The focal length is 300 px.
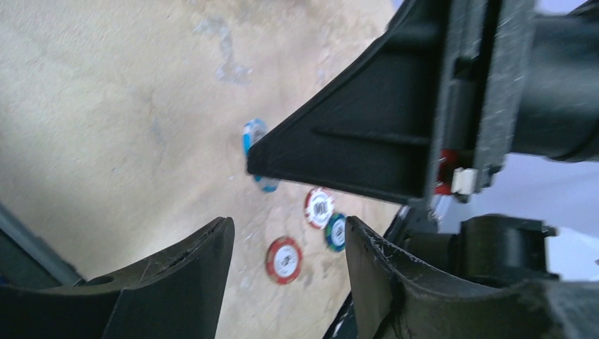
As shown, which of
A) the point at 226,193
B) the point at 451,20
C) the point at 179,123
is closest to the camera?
the point at 451,20

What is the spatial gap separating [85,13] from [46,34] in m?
0.025

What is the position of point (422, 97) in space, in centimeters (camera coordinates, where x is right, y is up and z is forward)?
(4.4, 2.8, 11.2)

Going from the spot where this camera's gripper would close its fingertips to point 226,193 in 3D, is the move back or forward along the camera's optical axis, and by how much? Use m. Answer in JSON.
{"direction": "forward", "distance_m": 0.084}

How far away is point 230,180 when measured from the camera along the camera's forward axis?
0.774ft

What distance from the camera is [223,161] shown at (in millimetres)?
233

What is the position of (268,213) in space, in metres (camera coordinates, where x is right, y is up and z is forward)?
(-0.030, -0.035, 0.258)

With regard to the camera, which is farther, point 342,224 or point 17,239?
point 342,224

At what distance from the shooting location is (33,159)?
6.10 inches

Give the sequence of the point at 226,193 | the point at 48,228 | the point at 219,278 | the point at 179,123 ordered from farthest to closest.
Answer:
the point at 226,193 > the point at 179,123 > the point at 48,228 > the point at 219,278

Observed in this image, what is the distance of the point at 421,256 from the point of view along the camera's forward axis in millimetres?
354

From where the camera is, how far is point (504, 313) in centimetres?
3.7

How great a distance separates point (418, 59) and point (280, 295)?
0.216 m

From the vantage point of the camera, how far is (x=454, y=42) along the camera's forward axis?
0.099 meters

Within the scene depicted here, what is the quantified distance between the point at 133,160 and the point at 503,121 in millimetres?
194

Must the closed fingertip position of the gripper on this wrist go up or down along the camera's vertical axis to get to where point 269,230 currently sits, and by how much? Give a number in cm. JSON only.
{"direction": "down", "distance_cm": 2.4}

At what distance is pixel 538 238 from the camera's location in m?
0.290

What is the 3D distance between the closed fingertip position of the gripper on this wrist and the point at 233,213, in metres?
0.098

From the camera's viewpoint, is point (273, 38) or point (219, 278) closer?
point (219, 278)

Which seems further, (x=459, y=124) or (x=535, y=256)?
(x=535, y=256)

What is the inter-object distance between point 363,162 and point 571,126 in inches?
3.03

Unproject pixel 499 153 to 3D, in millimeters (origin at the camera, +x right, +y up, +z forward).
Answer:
(68, 7, 105)

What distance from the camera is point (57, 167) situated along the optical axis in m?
0.161

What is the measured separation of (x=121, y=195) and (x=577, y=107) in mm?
224

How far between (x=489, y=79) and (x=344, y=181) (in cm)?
6.2

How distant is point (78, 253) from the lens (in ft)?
0.537

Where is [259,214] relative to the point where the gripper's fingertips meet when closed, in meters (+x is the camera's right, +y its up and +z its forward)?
(-0.029, -0.010, 0.103)
